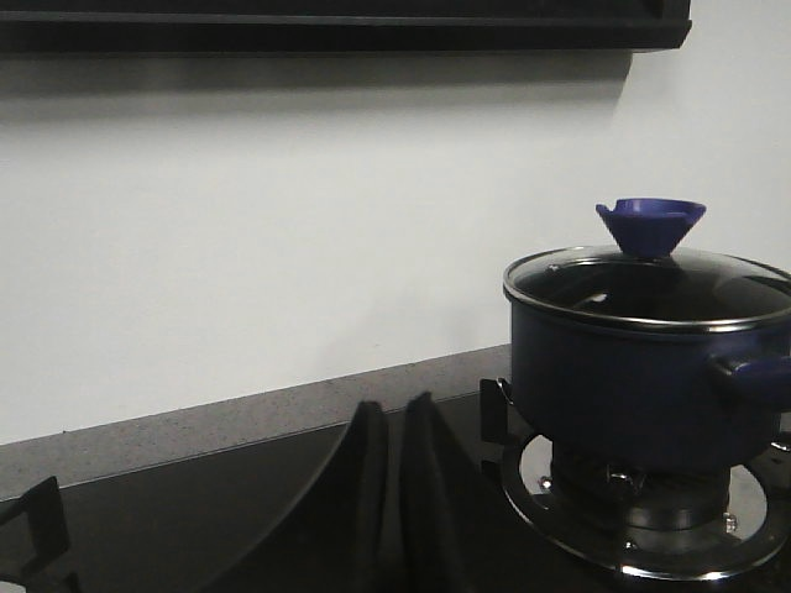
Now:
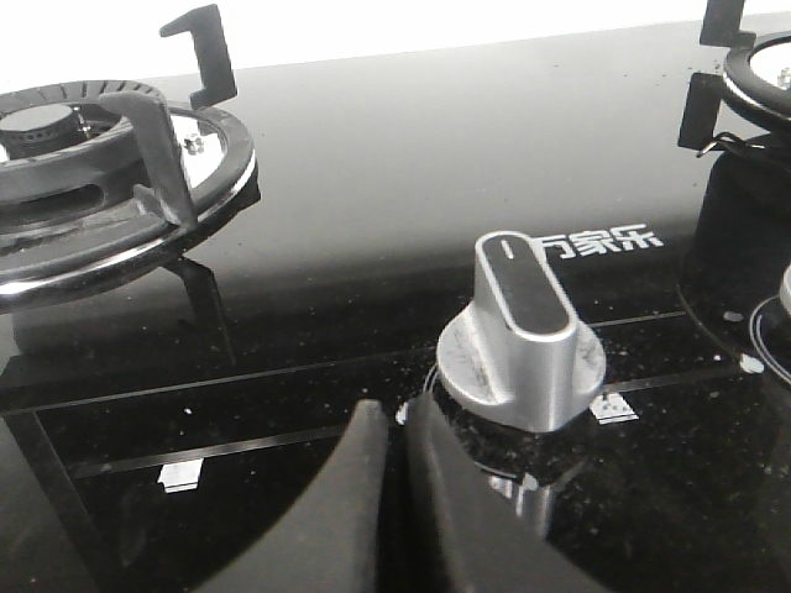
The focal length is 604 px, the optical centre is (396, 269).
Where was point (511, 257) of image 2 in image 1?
out of view
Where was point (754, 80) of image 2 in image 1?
[523, 488]
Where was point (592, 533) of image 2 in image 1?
out of view
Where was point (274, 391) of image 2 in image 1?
out of view
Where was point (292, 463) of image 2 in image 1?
out of view
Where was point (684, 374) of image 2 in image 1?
out of view
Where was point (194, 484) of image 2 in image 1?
out of view
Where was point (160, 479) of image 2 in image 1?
out of view
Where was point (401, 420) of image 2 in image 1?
out of view
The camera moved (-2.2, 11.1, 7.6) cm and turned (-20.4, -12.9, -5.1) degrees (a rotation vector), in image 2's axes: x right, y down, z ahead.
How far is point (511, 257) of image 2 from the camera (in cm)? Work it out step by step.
In image 1: out of view, so can't triangulate
Depth ≈ 16.0 cm
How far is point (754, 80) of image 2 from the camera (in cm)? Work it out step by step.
In image 1: (523, 488)
Lens distortion: small
With the camera's turn undone = (523, 488) rotated by (20.4, 12.9, 5.1) degrees = (651, 287)
Parallax in y = 287 − 80 = 207 px
Pixels from centre = 287 − 269 = 18 px
Depth = (focal length × move down − pixels from centre × move ahead) ÷ parallax = (604 × 11.1 − 18 × 7.6) ÷ 207 = (6704.4 − 136.8) ÷ 207 = 6567.6 ÷ 207 = 31.7 cm
